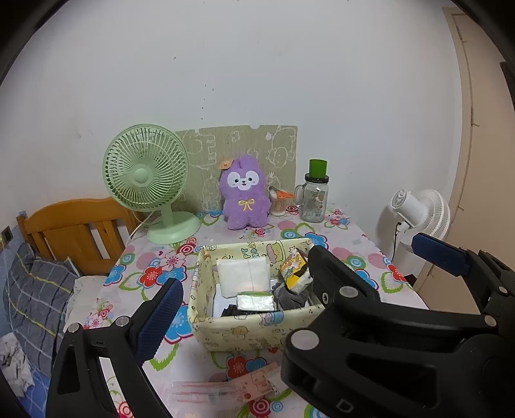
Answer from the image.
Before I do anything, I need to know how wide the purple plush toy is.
12.4 centimeters.

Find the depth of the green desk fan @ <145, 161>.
36.1 centimeters.

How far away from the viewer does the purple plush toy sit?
55.2 centimeters.

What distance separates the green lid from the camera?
52.6 centimeters.

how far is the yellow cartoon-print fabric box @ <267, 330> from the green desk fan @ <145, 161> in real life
39.5 centimeters.

